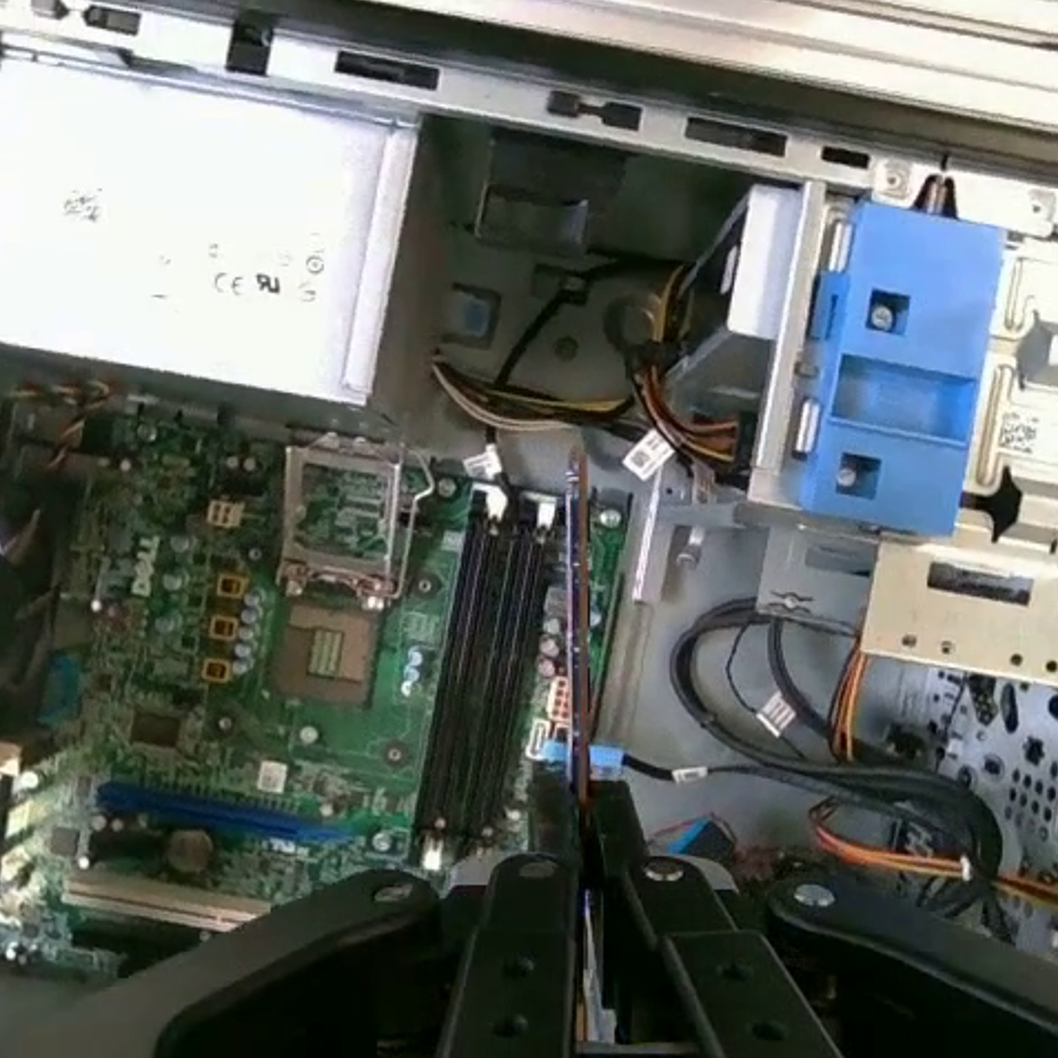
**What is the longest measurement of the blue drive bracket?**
~3.2 in.

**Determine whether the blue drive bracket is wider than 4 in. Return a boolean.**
False

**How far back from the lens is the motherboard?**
~14.9 in.

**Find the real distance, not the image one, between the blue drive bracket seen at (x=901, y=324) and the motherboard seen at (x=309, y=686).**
~10.6 in.

